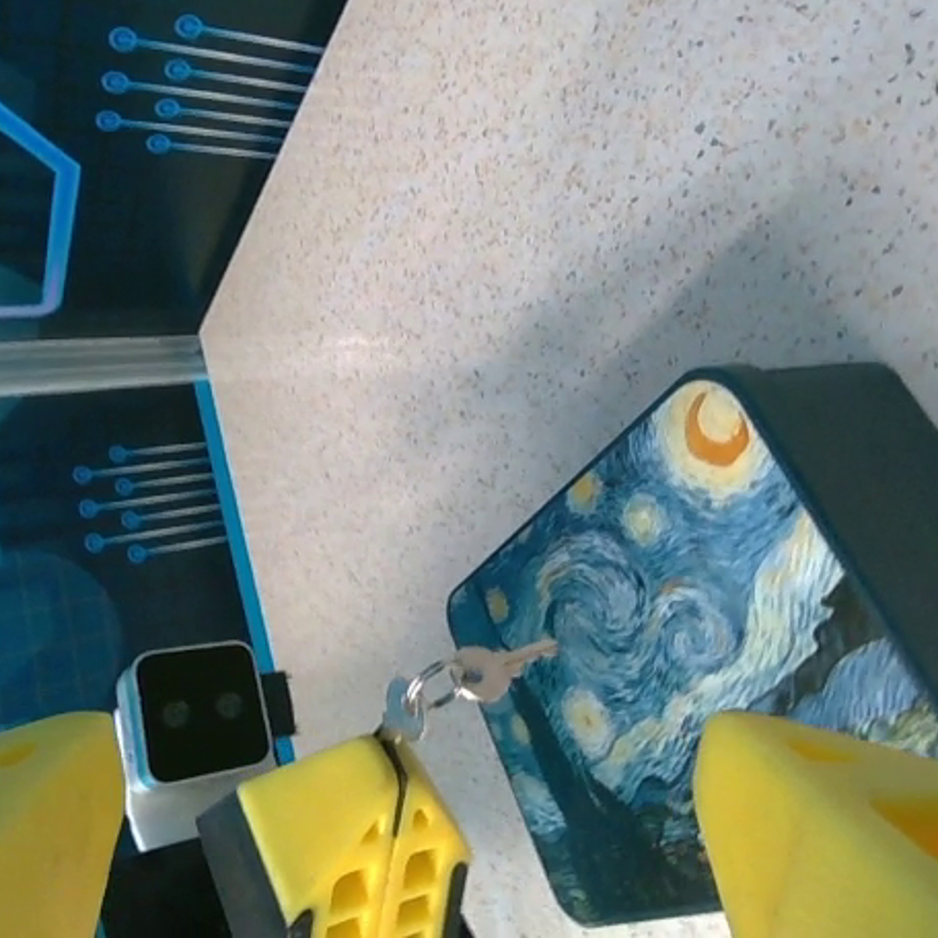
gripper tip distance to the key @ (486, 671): 9.3 cm.
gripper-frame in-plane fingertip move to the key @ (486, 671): Right by 1.9 cm, down by 5.3 cm.
